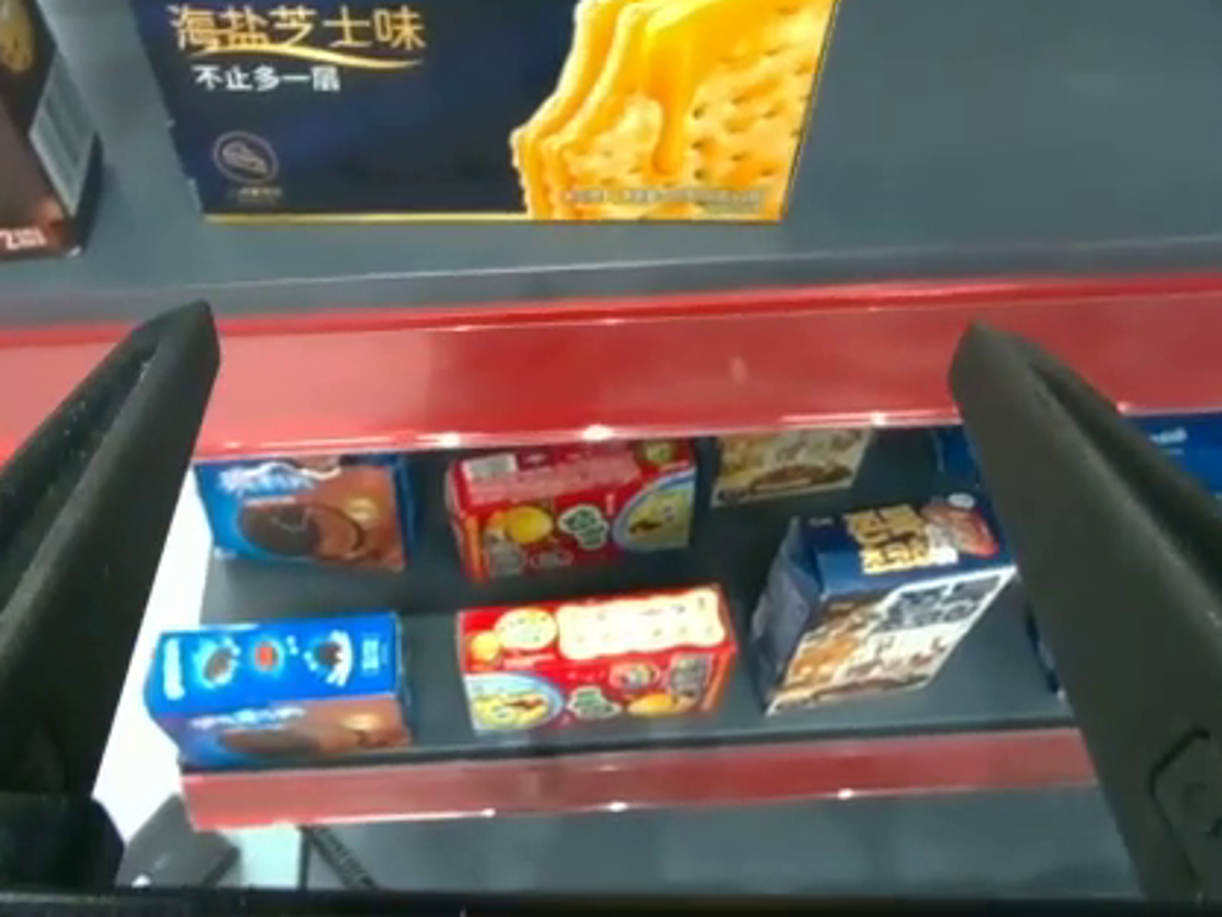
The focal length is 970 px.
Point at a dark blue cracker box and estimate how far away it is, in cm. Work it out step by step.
Position in the image: (385, 4)
Opposite edges: (145, 41), (827, 41)
Apparent size = 827 − 145 = 682 px
True size ≈ 14.8 cm
Distance = focal length × true size / apparent size = 970 × 14.8 / 682 = 21.0 cm
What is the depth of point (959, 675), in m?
0.575
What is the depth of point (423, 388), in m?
0.245
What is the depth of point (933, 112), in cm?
28.1
